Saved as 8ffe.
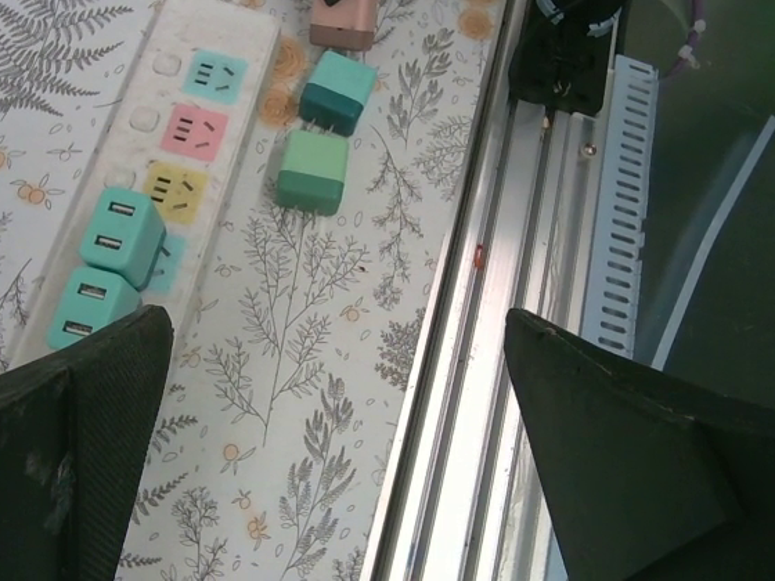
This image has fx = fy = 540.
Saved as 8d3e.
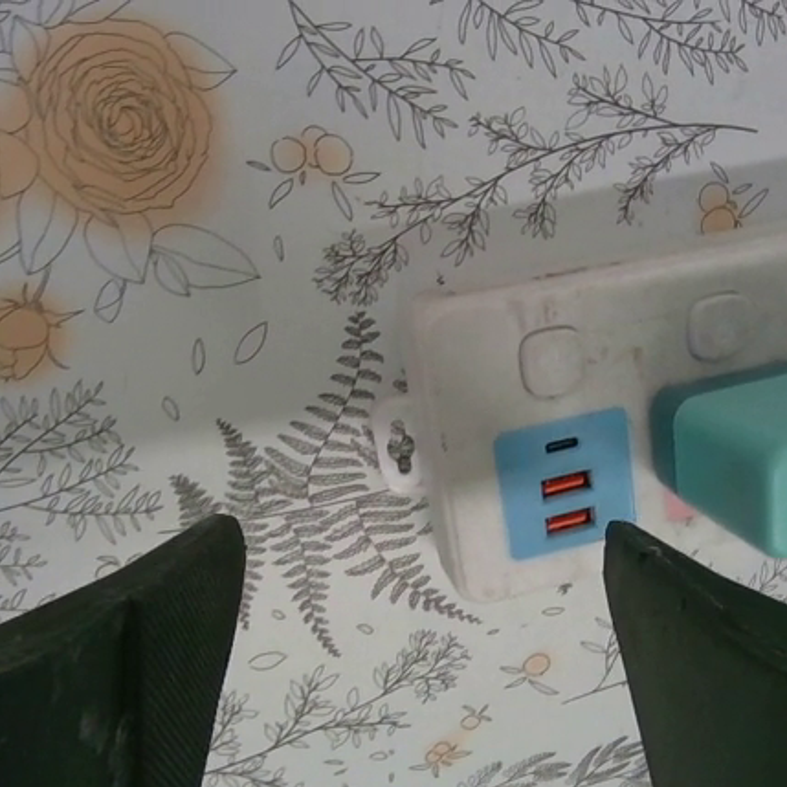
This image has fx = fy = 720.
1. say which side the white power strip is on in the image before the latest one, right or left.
Left
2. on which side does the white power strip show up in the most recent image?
Right
